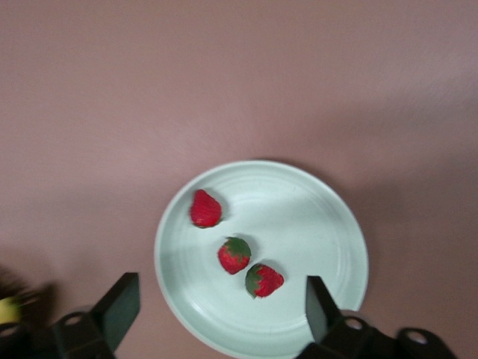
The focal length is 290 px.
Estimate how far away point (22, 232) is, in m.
0.341
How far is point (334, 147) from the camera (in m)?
0.266
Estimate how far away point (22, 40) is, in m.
0.302
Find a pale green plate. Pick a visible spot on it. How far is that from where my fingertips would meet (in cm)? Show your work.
Where the fingertips would meet: pixel (223, 292), depth ≈ 16.4 cm
Pale green plate: pixel (328, 224), depth ≈ 27.0 cm
Forward = object depth - fingertip depth = 27.0 - 16.4 = 10.6 cm
Right of the fingertips ≈ 9.2 cm
Down from the fingertips ≈ -2.3 cm
Distance = sqrt(forward^2 + right^2 + down^2) = sqrt(10.6^2 + 9.2^2 + (-2.3)^2) = 14.2 cm
